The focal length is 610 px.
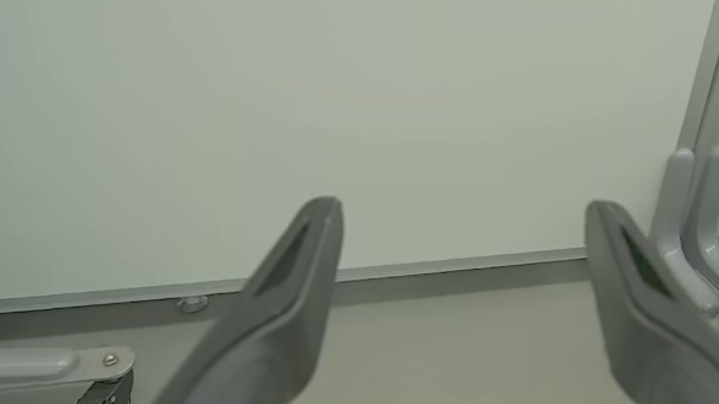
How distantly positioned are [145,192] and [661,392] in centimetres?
71.9

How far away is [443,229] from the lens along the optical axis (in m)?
0.812

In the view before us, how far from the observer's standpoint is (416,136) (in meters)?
0.738

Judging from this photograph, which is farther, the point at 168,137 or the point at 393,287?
the point at 393,287

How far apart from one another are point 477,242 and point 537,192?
10.8 centimetres

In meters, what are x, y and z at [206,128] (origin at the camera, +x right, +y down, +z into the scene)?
(-0.168, -0.082, 0.704)

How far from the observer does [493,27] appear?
68.1cm

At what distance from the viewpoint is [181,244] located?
775mm

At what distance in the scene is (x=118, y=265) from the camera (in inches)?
30.70

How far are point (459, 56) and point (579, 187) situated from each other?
26.2 cm

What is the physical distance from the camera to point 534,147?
0.765m

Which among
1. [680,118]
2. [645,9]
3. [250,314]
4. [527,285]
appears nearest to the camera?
[250,314]

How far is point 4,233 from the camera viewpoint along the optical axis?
738 millimetres

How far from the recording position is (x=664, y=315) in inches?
2.98

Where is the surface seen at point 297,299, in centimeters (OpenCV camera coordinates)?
(-0.8, 1.3, 8.6)

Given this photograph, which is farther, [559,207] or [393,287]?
[393,287]

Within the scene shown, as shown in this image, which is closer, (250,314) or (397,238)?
(250,314)

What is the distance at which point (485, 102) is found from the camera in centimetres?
72.6

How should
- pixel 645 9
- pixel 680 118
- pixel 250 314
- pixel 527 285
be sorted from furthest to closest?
pixel 527 285, pixel 680 118, pixel 645 9, pixel 250 314

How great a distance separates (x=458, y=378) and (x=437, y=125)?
0.318m

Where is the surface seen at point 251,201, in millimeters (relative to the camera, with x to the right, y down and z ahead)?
(-127, -1, 756)

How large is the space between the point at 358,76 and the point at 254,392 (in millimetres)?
638

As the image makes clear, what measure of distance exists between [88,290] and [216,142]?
0.838 ft
